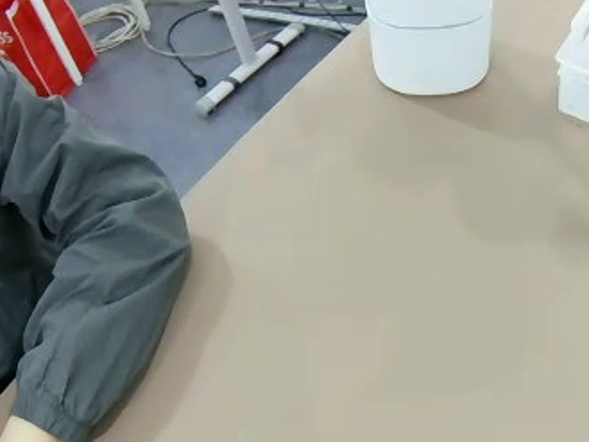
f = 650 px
What's the 3D distance the surface at (267, 185) to the surface at (149, 126), in centimetres?
Answer:
159.3 centimeters
Work out how far the surface at (267, 185) is from the camera's viewpoint. Report lengths in centimetres.
Answer:
65.5 centimeters
If you measured straight from the surface at (29, 303) to the surface at (170, 110) with a ruler, what would you get, in centimetres?
Answer:
160.5 centimeters
the depth at the surface at (455, 79), in centimetres?
Answer:
67.2 centimeters
For this image, is the camera closer to the surface at (527, 333) or not, when compared with the surface at (170, 110)? (Y/N)
Answer:
Y
What is the direct line distance between the surface at (455, 79) and the surface at (527, 333), in centimetres?
Answer:
29.5 centimeters
